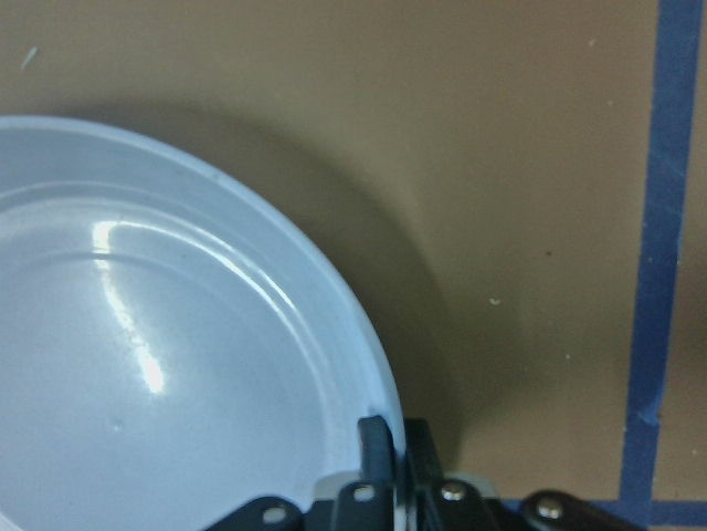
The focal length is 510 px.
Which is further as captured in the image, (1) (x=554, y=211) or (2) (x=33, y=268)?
(2) (x=33, y=268)

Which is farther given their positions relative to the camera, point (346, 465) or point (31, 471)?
point (31, 471)

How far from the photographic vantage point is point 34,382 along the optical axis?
0.618 ft

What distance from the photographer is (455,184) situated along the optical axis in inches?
5.44

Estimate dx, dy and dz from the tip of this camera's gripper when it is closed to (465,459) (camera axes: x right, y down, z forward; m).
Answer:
(0.023, 0.003, 0.004)

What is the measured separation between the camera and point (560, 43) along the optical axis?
0.125 meters

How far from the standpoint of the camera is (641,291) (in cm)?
14.0

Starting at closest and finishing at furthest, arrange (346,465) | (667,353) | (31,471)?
(667,353), (346,465), (31,471)

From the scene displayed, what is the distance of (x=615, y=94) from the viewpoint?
4.98 inches

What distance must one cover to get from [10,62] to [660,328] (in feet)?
0.651

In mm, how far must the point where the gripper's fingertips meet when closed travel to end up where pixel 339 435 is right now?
21

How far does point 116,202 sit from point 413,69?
0.327ft

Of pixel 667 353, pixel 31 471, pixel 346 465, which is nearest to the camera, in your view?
pixel 667 353

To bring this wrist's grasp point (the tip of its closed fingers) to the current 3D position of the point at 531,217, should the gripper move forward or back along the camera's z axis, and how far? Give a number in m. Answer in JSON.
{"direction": "back", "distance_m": 0.021}

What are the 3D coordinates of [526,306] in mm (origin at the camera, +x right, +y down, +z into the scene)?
(48, 13, 146)

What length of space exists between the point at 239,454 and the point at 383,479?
0.263ft

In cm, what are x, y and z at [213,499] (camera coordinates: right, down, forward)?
(-5.5, 8.9, 19.1)

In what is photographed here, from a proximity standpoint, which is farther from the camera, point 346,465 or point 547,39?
point 346,465

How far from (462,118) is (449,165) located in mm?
12

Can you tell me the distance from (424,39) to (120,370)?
0.488 ft

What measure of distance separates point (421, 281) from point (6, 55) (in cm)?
13.5

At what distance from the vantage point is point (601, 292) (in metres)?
0.142

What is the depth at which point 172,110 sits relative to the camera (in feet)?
0.467

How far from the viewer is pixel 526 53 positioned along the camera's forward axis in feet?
0.414

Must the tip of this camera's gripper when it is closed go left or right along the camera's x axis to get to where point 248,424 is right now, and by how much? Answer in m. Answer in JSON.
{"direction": "left", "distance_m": 0.050}

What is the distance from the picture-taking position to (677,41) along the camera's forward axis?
0.397 ft

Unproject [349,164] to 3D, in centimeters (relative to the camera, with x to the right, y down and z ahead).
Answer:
(-0.3, -2.7, 14.0)
